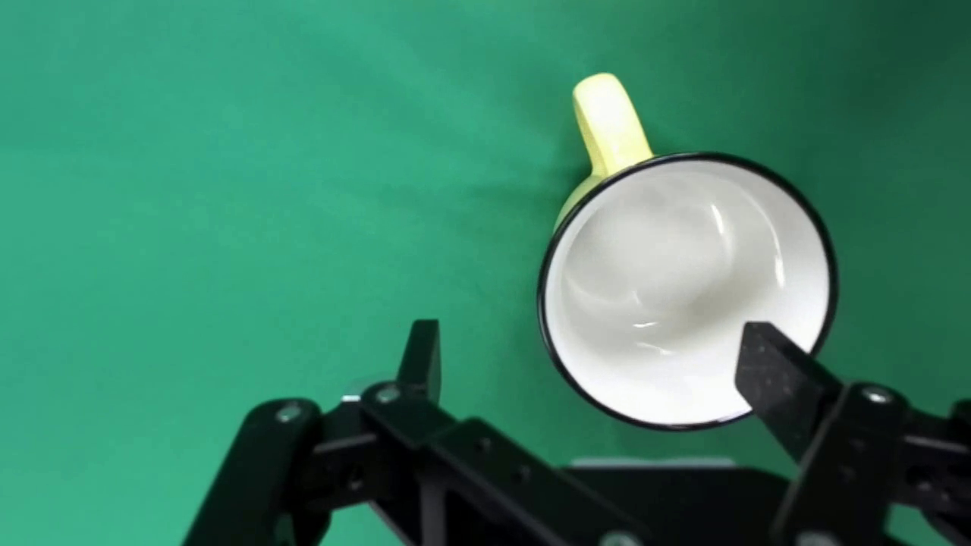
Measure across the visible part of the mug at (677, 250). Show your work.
True size ≈ 8.5 cm
Edges: (588, 400), (734, 156)
Size in pixels = sqrt((734 - 588)^2 + (400 - 156)^2) = 284 px
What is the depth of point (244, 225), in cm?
27.5
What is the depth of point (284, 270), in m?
0.279
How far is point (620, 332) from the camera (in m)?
0.244
